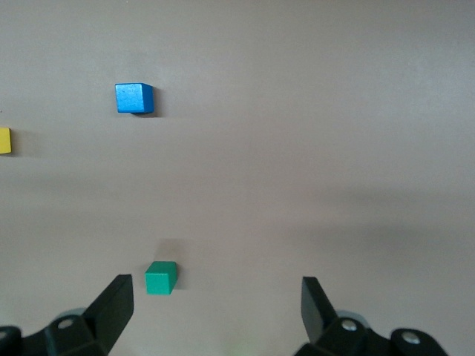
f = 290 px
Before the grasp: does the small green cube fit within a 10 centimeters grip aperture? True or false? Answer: True
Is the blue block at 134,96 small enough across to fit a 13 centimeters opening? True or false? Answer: True
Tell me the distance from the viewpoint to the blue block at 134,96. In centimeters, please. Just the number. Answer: 50.0
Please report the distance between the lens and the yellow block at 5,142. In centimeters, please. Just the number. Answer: 56.9
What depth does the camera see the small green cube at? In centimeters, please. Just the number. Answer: 56.1
